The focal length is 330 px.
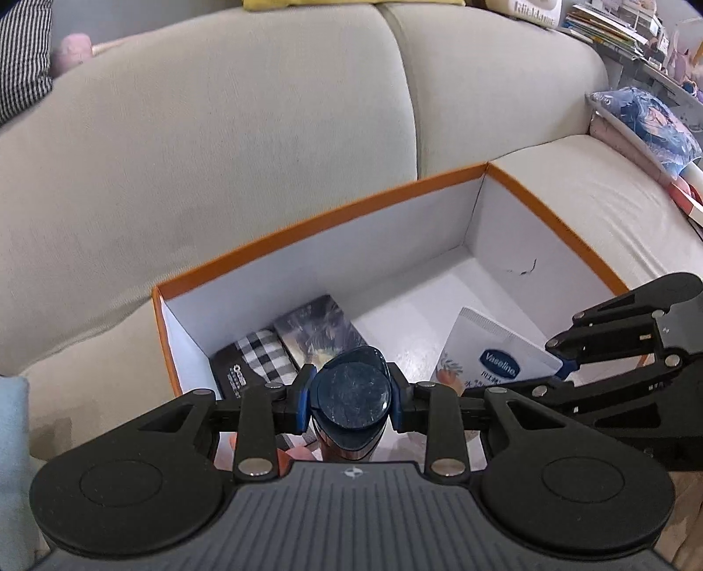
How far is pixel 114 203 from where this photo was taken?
0.260m

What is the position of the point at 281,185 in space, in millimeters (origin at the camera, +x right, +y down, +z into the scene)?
(-79, -125, 351)

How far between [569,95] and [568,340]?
74.0 centimetres

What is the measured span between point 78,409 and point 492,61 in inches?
28.87

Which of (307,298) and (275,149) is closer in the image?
(307,298)

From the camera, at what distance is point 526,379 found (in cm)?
15.3

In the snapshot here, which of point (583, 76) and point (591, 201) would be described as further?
point (583, 76)

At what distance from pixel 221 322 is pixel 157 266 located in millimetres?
157

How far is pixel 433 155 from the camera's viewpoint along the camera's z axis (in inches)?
17.49

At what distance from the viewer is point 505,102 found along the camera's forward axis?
0.459 meters

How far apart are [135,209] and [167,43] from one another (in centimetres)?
17.9

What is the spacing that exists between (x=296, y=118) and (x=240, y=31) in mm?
125

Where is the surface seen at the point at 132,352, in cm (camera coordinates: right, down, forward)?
(-21.9, 5.5, 27.4)

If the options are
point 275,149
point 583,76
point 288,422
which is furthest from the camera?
point 583,76

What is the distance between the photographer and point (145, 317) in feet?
0.995

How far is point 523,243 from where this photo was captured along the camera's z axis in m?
0.259

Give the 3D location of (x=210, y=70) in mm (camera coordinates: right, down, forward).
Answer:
(-142, -226, 252)

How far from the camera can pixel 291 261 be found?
22.3cm

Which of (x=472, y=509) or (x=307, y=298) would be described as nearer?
(x=472, y=509)

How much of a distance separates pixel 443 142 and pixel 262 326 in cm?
37.1

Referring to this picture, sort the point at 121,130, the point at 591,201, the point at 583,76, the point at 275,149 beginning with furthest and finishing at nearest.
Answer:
the point at 583,76
the point at 591,201
the point at 275,149
the point at 121,130

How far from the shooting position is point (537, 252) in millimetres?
249

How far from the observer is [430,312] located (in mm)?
298
